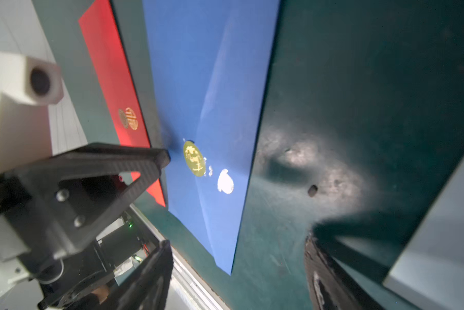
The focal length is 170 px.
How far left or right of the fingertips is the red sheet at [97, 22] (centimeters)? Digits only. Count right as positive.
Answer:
-15.0
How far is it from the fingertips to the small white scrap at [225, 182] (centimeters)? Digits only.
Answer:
4.8
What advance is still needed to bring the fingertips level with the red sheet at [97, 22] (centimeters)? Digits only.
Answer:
16.1
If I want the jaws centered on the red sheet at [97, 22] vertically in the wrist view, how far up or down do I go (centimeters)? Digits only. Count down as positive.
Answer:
-12.2
